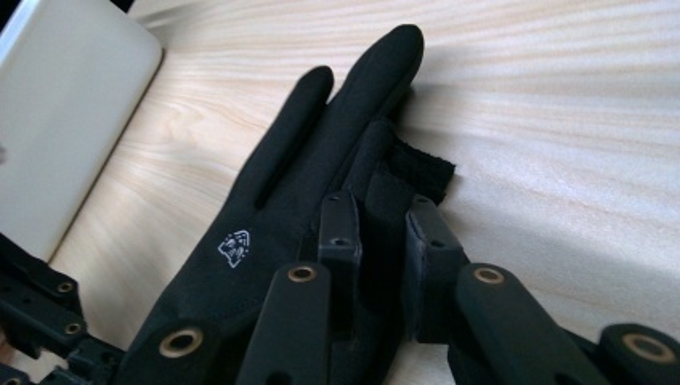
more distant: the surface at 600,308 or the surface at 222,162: surface at 222,162
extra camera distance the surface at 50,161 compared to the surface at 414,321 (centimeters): 21.6
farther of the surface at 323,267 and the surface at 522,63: surface at 522,63
